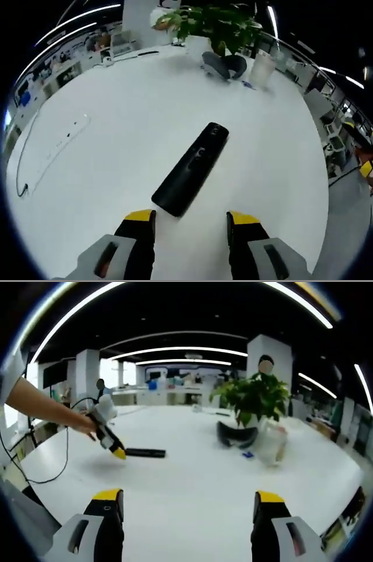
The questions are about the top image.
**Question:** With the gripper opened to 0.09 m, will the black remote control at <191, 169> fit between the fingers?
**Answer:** Yes

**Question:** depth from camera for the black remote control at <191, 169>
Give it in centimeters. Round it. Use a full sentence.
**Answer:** The black remote control at <191, 169> sits 15 cm from the camera.

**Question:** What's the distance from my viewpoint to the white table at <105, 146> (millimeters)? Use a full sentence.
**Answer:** From where the picture was taken, the white table at <105, 146> is about 163 mm away.

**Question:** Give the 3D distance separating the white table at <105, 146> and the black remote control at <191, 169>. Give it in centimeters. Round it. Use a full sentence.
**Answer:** The 3D distance between the white table at <105, 146> and the black remote control at <191, 169> comes to 14 cm.

